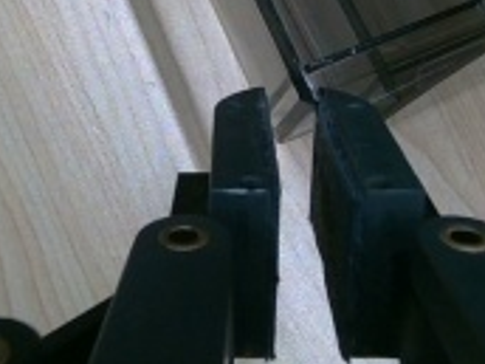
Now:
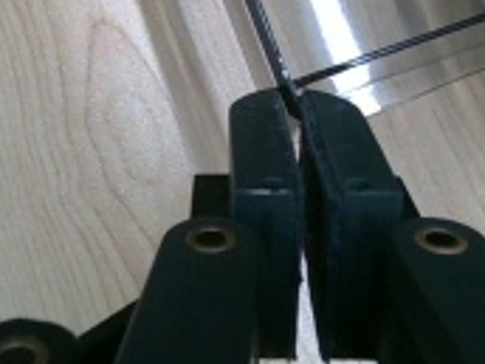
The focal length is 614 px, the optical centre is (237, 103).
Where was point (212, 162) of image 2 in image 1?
[26, 263]
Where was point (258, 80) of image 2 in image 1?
[72, 172]
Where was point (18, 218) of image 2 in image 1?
out of view
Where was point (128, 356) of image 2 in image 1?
on the gripper
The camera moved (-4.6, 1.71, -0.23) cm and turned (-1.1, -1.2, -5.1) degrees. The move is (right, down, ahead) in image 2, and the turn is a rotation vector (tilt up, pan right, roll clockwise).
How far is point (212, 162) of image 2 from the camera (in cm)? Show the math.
In image 1: (26, 263)
Lens distortion: small
Corrected for the turn = (26, 263) rotated by (1.1, 1.2, 5.1) degrees = (29, 231)
Disparity in x = 29 − 212 = -183 px
Pixels from centre = 29 − 237 = -208 px
Depth = (focal length × move right − pixels from centre × move ahead) / disparity = (614 × (-4.6) − (-208) × (-0.23)) / (-183) = (-2824.4 − 47.84) / (-183) = -2872.24 / (-183) = 15.7 cm
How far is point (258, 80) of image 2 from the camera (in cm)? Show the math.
In image 1: (72, 172)
Lens distortion: small
Corrected for the turn = (72, 172) rotated by (1.1, 1.2, 5.1) degrees = (81, 146)
Disparity in x = 81 − 258 = -177 px
Pixels from centre = 81 − 237 = -156 px
Depth = (focal length × move right − pixels from centre × move ahead) / disparity = (614 × (-4.6) − (-156) × (-0.23)) / (-177) = (-2824.4 − 35.88) / (-177) = -2860.28 / (-177) = 16.2 cm
